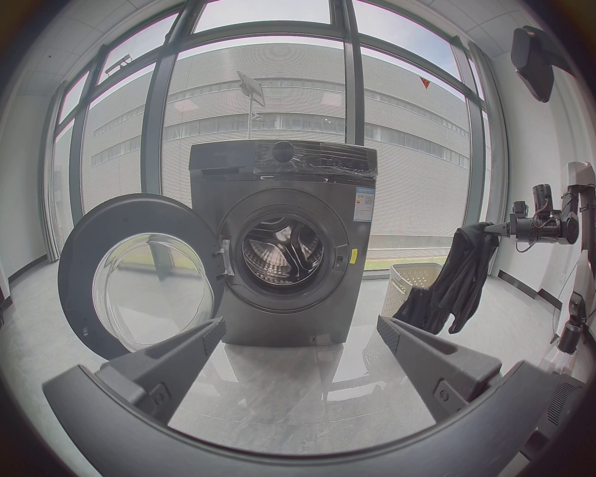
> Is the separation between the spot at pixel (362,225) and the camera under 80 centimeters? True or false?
true
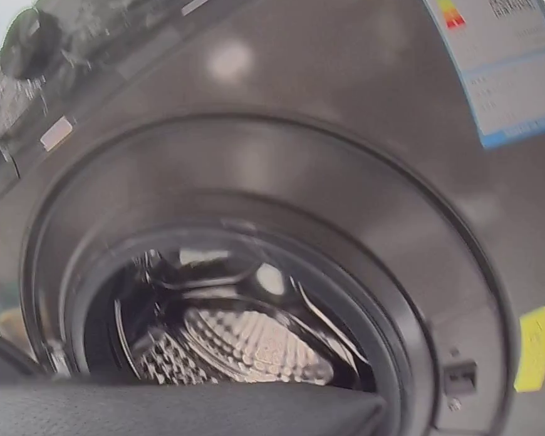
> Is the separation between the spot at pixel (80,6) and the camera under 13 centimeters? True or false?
false
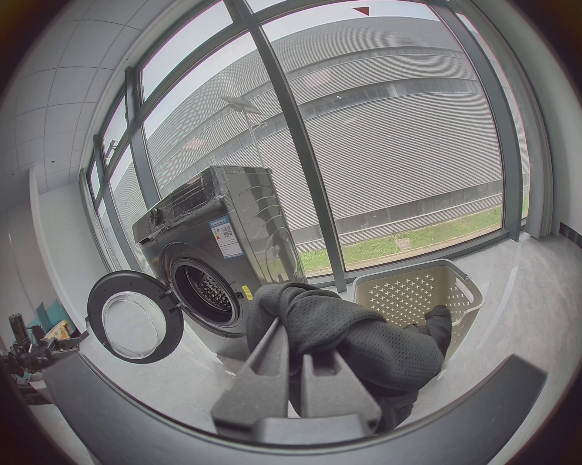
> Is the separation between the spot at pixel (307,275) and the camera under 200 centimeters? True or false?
true
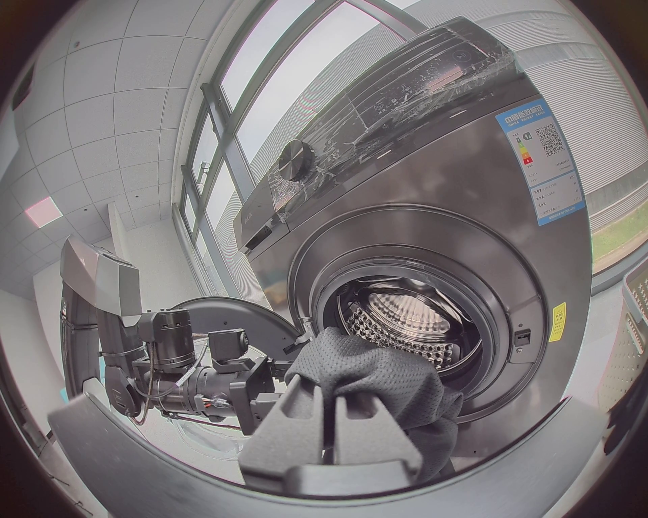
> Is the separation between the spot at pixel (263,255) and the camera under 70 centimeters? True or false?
true
